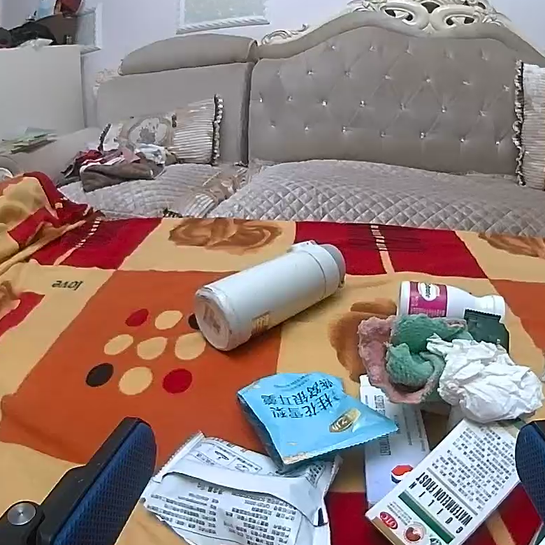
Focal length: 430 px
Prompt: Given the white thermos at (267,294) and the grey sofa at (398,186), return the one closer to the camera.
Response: The white thermos

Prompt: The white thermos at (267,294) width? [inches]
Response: 2.4 in

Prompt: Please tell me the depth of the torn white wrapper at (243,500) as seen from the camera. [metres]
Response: 0.227 m

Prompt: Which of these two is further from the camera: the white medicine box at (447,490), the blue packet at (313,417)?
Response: The blue packet

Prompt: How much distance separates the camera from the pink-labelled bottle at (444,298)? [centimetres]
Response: 41.1 cm

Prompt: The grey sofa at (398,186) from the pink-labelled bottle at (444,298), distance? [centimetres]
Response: 99.1 cm

